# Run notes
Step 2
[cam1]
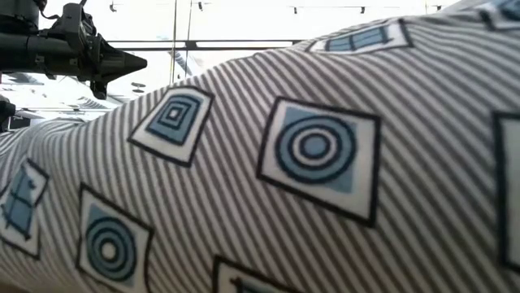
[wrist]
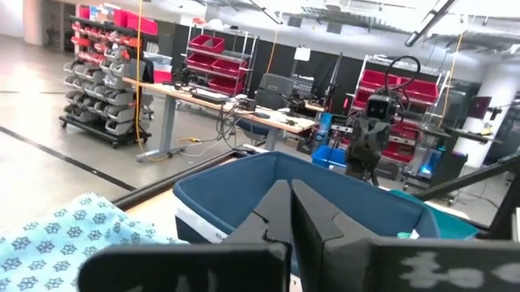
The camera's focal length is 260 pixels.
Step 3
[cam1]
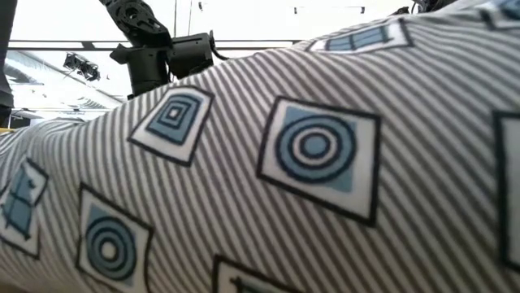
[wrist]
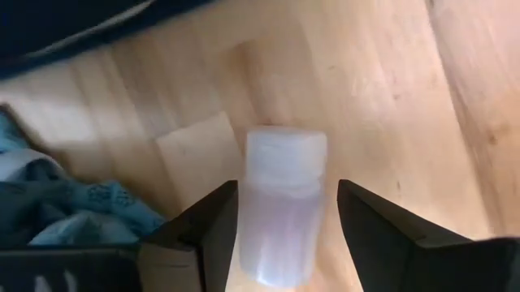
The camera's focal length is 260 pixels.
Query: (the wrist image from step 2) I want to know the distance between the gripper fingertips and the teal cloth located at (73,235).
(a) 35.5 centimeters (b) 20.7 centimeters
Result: b
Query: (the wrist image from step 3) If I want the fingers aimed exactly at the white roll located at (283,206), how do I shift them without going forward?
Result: left by 0.1 centimeters / down by 0.9 centimeters
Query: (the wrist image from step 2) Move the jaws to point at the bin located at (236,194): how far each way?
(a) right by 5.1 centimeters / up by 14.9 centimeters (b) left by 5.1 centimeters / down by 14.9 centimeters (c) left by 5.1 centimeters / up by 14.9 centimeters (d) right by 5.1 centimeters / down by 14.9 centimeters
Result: b
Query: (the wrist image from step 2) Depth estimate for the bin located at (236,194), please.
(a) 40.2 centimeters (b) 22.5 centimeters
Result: a
